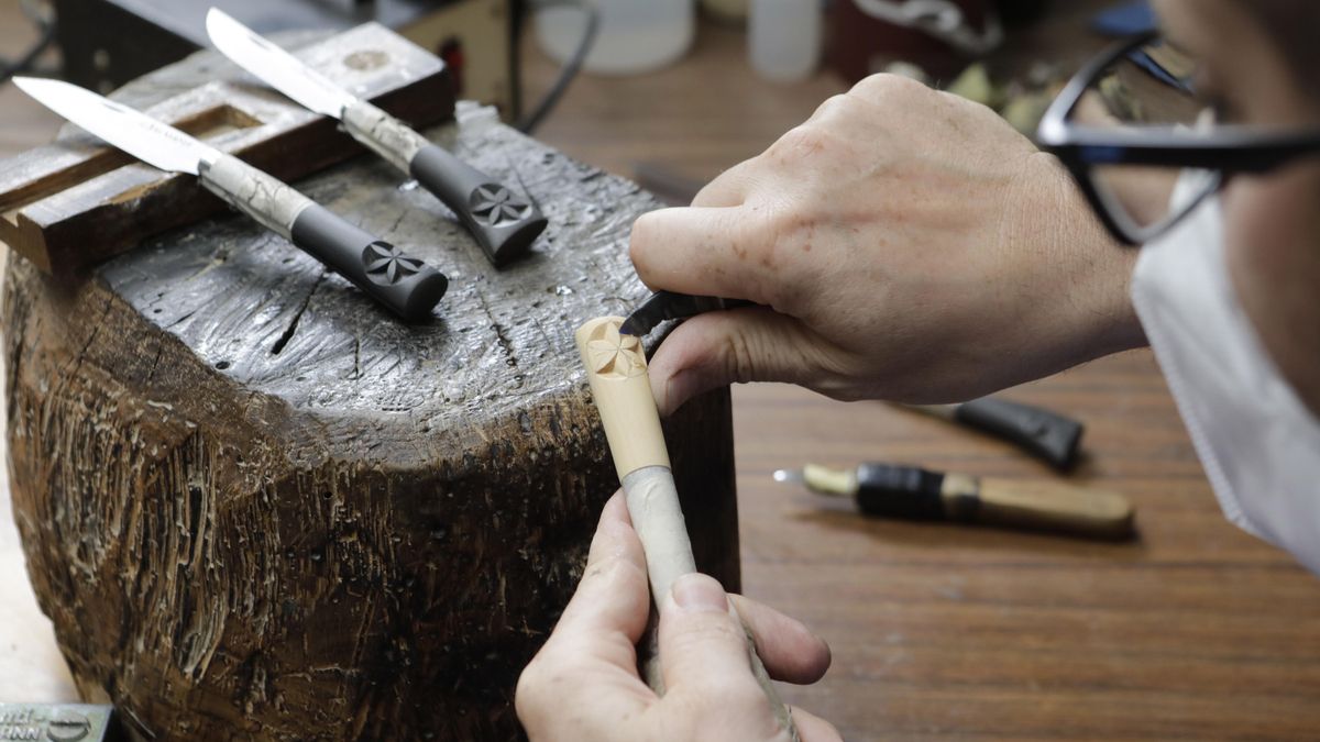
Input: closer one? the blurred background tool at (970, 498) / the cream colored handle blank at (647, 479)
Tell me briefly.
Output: the cream colored handle blank
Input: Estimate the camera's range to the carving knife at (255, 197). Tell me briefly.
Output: Approximately 65.3 centimeters.
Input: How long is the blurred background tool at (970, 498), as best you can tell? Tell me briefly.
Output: Roughly 14.0 centimeters.
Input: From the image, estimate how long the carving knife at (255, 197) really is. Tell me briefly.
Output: About 15.2 centimeters, I think.
